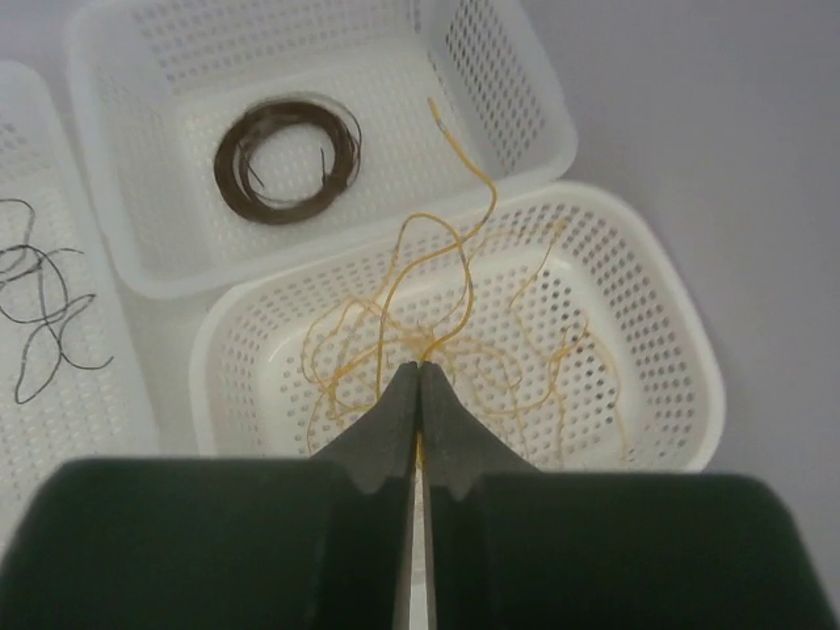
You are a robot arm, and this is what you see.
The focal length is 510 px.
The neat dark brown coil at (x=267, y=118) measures 5.3 inches across.
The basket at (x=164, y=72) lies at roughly 18.2 inches from the camera.
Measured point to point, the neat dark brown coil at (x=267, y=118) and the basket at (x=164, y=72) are 3.8 inches apart.
